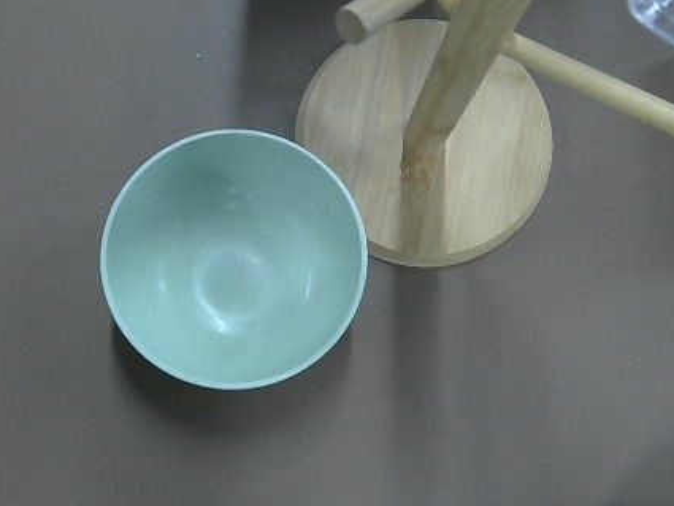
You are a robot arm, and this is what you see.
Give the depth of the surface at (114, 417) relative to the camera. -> 39.9 centimetres
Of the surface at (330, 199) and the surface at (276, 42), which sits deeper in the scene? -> the surface at (276, 42)
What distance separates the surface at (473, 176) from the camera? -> 43.5 centimetres
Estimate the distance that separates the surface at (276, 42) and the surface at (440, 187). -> 13.6 centimetres
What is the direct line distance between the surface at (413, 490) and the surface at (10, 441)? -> 22.5 centimetres
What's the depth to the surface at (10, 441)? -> 39.1 centimetres
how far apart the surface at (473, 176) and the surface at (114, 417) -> 24.7 centimetres
